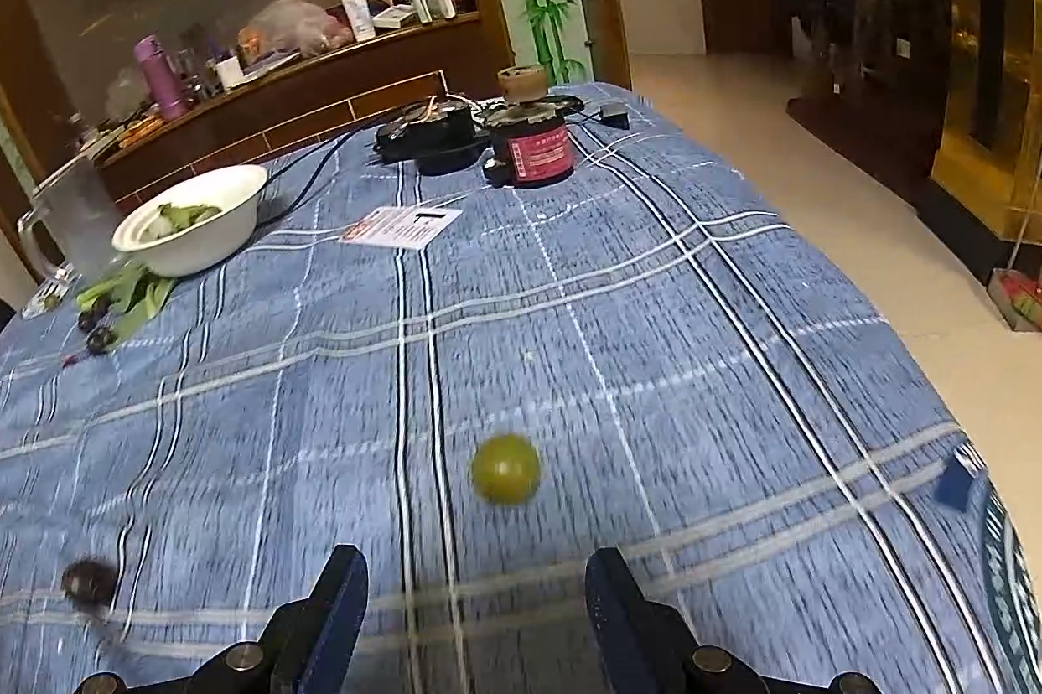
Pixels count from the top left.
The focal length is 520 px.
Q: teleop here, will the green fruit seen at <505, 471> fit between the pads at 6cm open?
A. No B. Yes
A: B
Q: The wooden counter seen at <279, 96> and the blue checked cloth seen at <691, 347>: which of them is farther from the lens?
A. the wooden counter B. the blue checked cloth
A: A
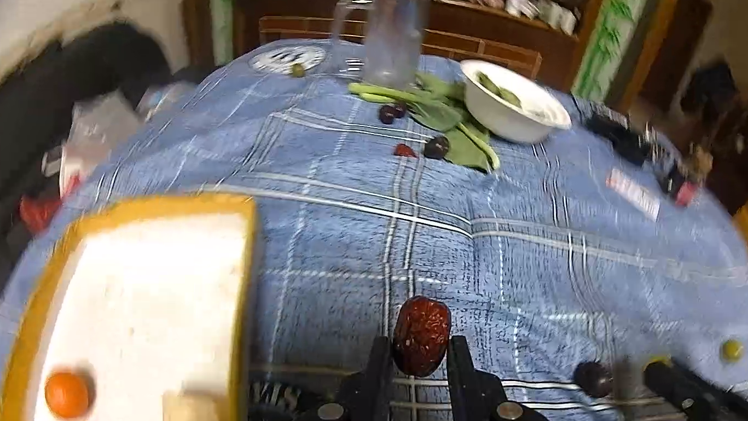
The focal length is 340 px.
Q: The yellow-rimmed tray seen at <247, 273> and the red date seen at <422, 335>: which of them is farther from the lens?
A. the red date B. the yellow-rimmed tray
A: B
